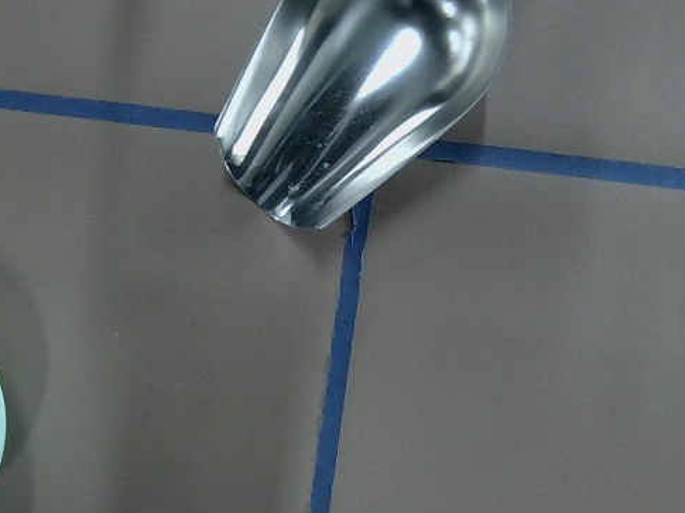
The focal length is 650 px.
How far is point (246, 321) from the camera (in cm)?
32.2
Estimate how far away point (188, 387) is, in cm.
32.5
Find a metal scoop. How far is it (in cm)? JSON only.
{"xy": [382, 43], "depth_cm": 29.1}
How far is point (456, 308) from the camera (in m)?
0.313
